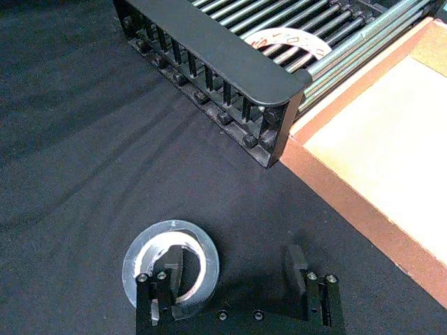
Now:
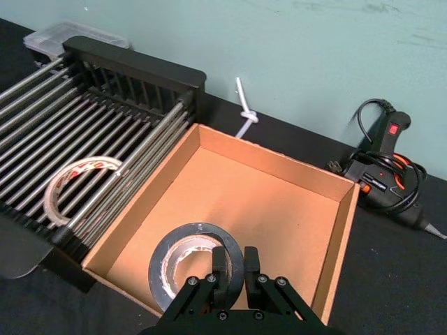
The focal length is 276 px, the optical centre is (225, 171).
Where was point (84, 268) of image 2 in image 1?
[291, 136]
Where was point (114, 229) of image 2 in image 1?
[326, 106]
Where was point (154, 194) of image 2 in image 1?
[360, 87]
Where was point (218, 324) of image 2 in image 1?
on the gripper
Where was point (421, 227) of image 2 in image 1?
out of view
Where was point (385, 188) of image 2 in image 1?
out of view
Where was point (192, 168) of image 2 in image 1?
[397, 76]
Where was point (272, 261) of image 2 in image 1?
out of view
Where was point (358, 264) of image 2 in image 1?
out of view
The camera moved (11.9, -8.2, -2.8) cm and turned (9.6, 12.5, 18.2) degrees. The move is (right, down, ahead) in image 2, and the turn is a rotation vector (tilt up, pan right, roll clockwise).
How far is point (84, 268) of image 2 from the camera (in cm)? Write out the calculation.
Match in image 1: (291, 136)
Lens distortion: small
With the camera's turn undone = (291, 136) rotated by (-9.6, -12.5, -18.2) degrees = (224, 173)
Parallax in x = 224 - 84 = 140 px
Pixels from centre = 224 - 225 = -1 px
Depth = (focal length * move right - pixels from centre * move ahead) / parallax = (276 * 11.9 - (-1) * (-2.8)) / 140 = (3284.4 - 2.8) / 140 = 3281.6 / 140 = 23.4 cm
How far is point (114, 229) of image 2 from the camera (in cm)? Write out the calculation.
Match in image 1: (326, 106)
Lens distortion: small
With the camera's turn undone = (326, 106) rotated by (-9.6, -12.5, -18.2) degrees = (245, 138)
Parallax in x = 245 - 114 = 131 px
Pixels from centre = 245 - 225 = 20 px
Depth = (focal length * move right - pixels from centre * move ahead) / parallax = (276 * 11.9 - 20 * (-2.8)) / 131 = (3284.4 - (-56)) / 131 = 3340.4 / 131 = 25.5 cm
